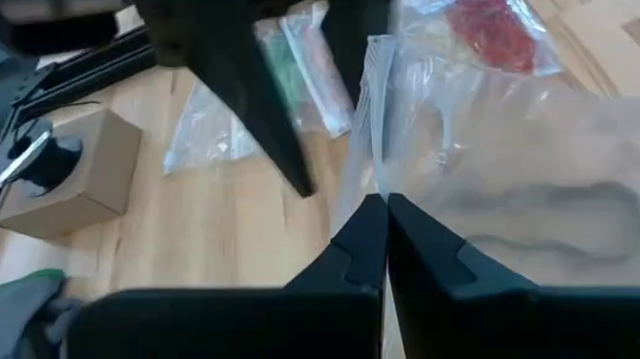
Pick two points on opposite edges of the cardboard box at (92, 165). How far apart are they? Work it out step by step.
Physical size ≈ 14.1 cm
Endpoints: (37, 236), (126, 122)
Apparent size = sqrt((126 - 37)^2 + (236 - 122)^2) = 145 px
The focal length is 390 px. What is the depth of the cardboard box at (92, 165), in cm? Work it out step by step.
Depth = focal length * physical size / apparent size = 390 * 14.1 / 145 = 37.9 cm
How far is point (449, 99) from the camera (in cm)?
31.4
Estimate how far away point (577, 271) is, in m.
0.23
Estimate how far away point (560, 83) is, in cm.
30.4
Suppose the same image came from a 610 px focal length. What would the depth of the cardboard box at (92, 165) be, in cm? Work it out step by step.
Depth = focal length * physical size / apparent size = 610 * 14.1 / 145 = 59.3 cm
